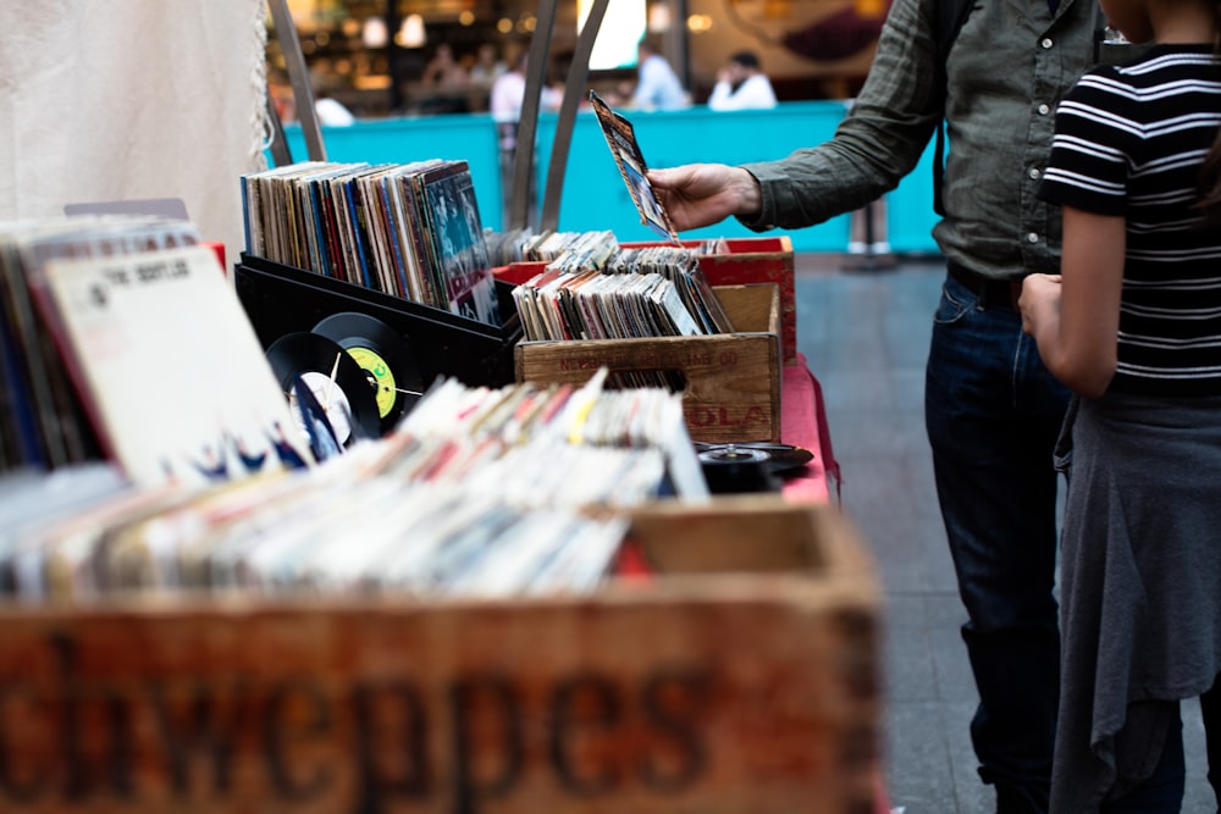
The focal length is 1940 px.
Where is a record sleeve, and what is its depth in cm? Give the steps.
Location: (633, 169)
Edge pixels: (591, 90), (680, 244)
Size in the image = √((680 - 591)² + (244 - 90)²) = 178 px
Real size ≈ 20.4 cm
Depth = focal length × real size / size in the image = 1940 × 20.4 / 178 = 222.3 cm
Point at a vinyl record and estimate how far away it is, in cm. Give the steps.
Location: (379, 361)
Edge pixels: (342, 311), (410, 410)
Size in the image = √((410 - 342)² + (410 - 311)²) = 120 px
Real size ≈ 13.7 cm
Depth = focal length × real size / size in the image = 1940 × 13.7 / 120 = 221.5 cm
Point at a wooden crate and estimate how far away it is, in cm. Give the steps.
Location: (725, 273)
Edge pixels: (496, 269), (794, 283)
Size in the image = √((794 - 496)² + (283 - 269)²) = 298 px
Real size ≈ 41.2 cm
Depth = focal length × real size / size in the image = 1940 × 41.2 / 298 = 268.2 cm
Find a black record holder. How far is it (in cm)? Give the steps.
Location: (409, 319)
Edge pixels: (236, 284), (512, 353)
Size in the image = √((512 - 236)² + (353 - 284)²) = 284 px
Real size ≈ 32.6 cm
Depth = focal length × real size / size in the image = 1940 × 32.6 / 284 = 222.7 cm
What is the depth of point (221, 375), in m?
1.626
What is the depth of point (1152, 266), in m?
1.999
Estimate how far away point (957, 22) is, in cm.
238.7
